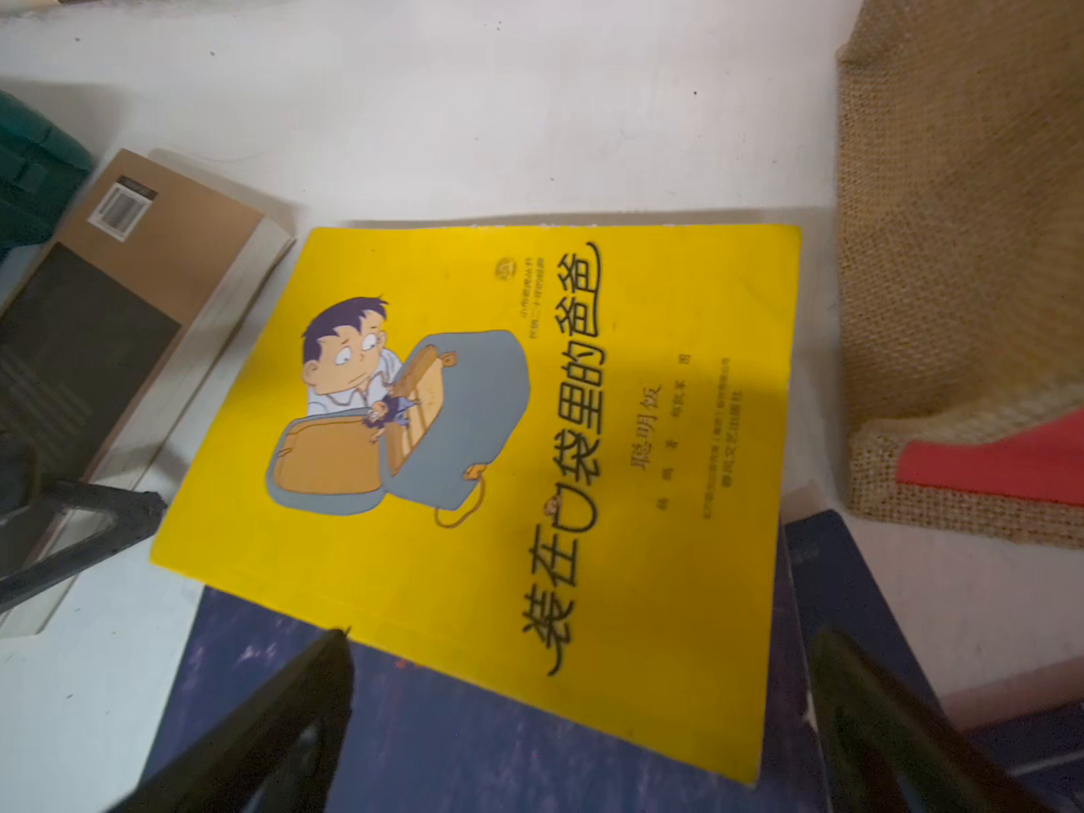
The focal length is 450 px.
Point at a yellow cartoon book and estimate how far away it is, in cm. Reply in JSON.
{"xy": [544, 435], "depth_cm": 15.1}
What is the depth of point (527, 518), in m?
0.14
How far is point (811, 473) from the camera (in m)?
0.16
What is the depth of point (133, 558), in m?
0.22
